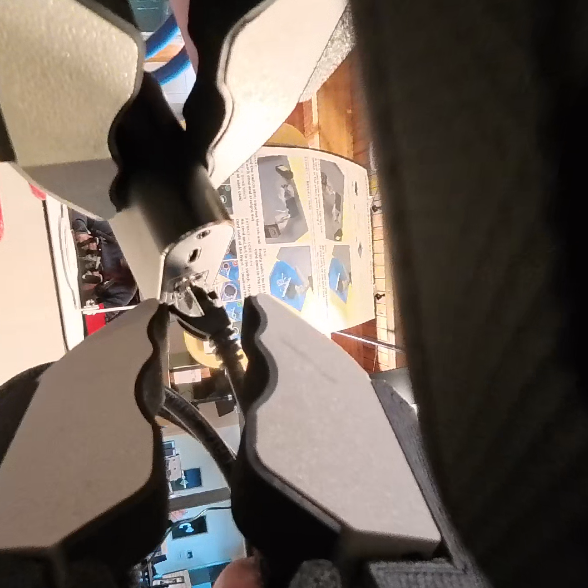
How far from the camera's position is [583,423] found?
3.5 centimetres

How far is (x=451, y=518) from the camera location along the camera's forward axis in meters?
0.04

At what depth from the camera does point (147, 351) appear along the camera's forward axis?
0.10 m

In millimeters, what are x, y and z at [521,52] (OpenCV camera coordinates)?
(14, -15, 33)

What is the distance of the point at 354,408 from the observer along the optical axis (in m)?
0.09

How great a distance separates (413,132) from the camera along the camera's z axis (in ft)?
0.12

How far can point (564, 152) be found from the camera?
3.6cm

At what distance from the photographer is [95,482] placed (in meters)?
0.07

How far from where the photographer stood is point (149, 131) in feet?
0.40

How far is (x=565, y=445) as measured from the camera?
3.5cm
